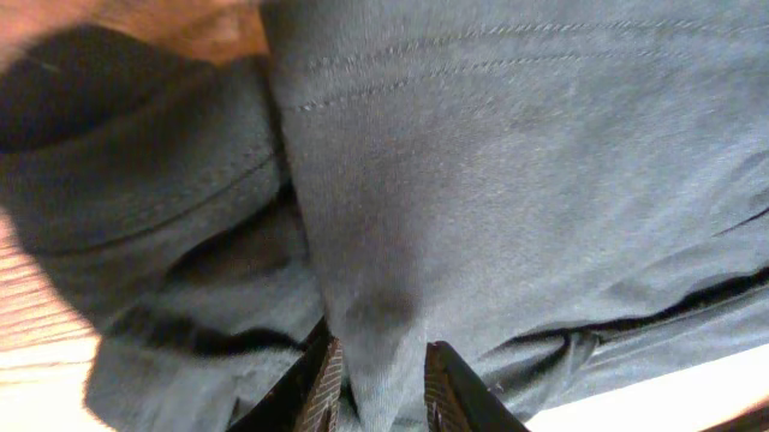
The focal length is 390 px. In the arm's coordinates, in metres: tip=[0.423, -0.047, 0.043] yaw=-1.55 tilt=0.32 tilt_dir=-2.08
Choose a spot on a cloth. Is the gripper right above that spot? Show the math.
Cloth: pixel (513, 144)
Spot straight below the gripper: (351, 256)
Error right in the picture ≈ 0.052 m
Error up in the picture ≈ 0.032 m
Picture right, in the arm's axes = (cos(yaw), sin(yaw)) = (cos(-1.55), sin(-1.55)) = (0.021, -1.000)
Picture up, in the arm's axes = (-sin(yaw), cos(yaw)) = (1.000, 0.021)
Move = error right × picture right + error up × picture up = 0.052 × (0.021, -1.000) + 0.032 × (1.000, 0.021) = (0.033, -0.051) m
Target = tip + move = (0.423, -0.047) + (0.033, -0.051) = (0.456, -0.098) m
Distance to move = √(0.033² + (-0.051)²) = 0.061 m
Lined up (within 0.02 m)? 0.061 ≥ 0.02, so no
